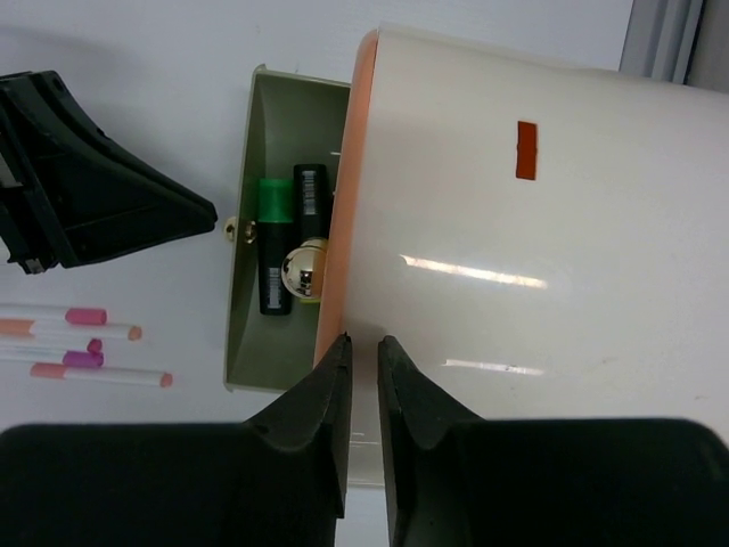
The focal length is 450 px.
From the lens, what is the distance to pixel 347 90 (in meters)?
0.289

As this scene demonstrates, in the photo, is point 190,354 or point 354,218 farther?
point 190,354

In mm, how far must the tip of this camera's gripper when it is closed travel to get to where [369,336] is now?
6

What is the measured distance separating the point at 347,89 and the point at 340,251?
0.174 metres

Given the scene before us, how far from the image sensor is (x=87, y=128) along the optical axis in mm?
256

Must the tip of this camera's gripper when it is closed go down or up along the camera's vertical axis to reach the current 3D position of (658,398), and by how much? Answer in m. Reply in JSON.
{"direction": "down", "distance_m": 0.023}

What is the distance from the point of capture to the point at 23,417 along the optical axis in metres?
0.410

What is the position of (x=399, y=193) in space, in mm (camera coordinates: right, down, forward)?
(9, -30, 155)

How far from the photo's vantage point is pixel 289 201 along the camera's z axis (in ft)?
1.112

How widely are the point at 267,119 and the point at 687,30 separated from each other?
370 mm

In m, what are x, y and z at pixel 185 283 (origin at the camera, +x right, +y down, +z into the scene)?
(-0.165, 0.004, 0.394)

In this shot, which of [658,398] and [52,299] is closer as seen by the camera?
[658,398]

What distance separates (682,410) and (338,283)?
0.139 meters

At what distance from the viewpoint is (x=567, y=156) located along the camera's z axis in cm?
16.5

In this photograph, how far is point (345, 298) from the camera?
0.503 feet

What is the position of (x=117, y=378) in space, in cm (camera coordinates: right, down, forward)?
(-23.3, 9.1, 40.5)

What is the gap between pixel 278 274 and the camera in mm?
346

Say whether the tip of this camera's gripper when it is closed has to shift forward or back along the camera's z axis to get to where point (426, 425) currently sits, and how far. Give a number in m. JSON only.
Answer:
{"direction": "back", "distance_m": 0.073}

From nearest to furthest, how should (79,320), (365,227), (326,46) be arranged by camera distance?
(365,227) < (326,46) < (79,320)

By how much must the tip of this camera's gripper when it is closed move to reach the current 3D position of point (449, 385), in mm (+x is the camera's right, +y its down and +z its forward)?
(30, 16, 11)

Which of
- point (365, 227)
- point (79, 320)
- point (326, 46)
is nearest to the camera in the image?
point (365, 227)

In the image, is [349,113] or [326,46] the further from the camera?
[326,46]

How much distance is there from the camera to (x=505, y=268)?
15.9 cm

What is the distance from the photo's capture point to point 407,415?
3.23 inches

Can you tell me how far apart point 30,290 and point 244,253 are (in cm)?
22.4

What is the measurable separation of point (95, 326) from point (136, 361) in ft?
0.154

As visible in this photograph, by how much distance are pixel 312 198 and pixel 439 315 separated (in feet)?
0.685
